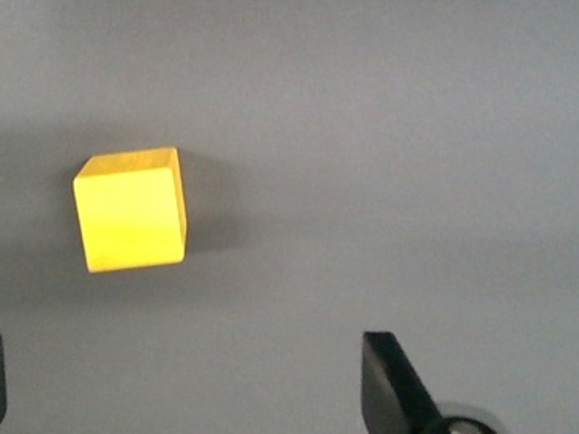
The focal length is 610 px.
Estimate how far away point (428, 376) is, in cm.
37.7
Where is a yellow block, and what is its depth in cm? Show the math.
Position in the image: (131, 205)
Opposite edges: (123, 154), (137, 265)
Apparent span = sqrt((137 - 123)^2 + (265 - 154)^2) = 112 px
True span: about 5.9 cm
Distance = focal length * true span / apparent span = 610 * 5.9 / 112 = 32.1 cm
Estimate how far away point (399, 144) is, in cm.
34.9
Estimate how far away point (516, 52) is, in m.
0.341
